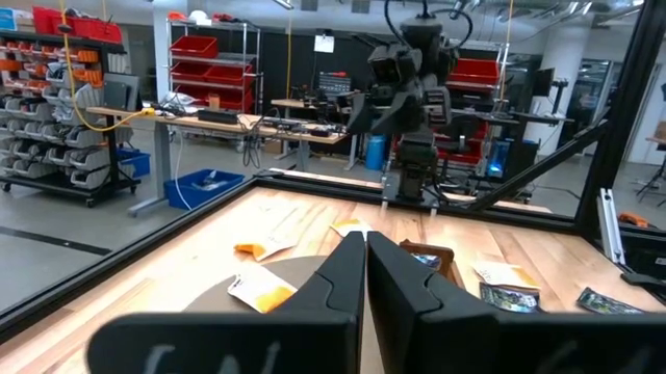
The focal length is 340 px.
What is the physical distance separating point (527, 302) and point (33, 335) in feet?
1.766

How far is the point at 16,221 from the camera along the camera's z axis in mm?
2216

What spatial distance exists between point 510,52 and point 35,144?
16.764 ft

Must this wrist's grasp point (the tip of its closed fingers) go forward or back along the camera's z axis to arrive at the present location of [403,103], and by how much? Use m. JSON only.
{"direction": "forward", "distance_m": 0.343}

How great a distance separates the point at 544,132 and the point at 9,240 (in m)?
4.624

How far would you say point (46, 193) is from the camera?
2.690 m

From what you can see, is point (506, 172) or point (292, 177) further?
point (506, 172)

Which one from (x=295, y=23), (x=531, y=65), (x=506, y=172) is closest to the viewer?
(x=506, y=172)

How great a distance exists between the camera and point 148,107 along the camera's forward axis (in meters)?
2.313

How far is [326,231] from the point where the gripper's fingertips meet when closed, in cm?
49.9

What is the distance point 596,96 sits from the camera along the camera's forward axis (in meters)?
4.090

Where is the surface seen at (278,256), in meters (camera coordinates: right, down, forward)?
(-0.085, 0.098, 0.501)

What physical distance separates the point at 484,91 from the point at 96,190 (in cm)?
392.1

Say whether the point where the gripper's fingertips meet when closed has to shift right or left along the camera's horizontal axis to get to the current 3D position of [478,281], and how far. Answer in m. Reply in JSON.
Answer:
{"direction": "right", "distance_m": 0.197}

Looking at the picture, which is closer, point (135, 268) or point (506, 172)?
point (135, 268)

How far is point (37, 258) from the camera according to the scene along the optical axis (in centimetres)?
184.4

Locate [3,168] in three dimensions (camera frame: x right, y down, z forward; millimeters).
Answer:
(-2693, -172, 2708)

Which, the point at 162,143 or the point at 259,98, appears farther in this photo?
the point at 259,98

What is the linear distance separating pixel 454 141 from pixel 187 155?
2.951m

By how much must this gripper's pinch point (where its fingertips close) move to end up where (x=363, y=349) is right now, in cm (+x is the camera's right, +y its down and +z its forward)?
(1.8, 14.0, 22.4)

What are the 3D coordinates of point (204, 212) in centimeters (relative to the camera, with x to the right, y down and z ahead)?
(-23.6, 4.0, 60.4)

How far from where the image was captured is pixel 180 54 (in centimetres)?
453.8

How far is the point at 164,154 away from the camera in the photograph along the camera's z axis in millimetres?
2713

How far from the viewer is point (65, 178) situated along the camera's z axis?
2693 mm

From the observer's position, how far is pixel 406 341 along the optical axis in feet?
0.220

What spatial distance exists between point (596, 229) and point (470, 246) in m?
0.294

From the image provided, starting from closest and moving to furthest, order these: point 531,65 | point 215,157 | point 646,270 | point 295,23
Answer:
point 646,270 → point 215,157 → point 531,65 → point 295,23
